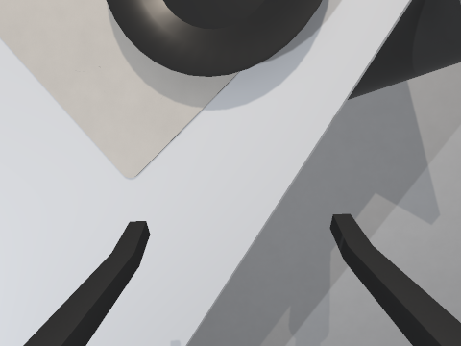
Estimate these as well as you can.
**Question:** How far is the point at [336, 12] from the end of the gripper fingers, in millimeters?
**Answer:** roughly 197 mm

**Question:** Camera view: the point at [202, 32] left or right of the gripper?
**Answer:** left

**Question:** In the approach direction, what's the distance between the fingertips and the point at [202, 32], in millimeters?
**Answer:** roughly 163 mm

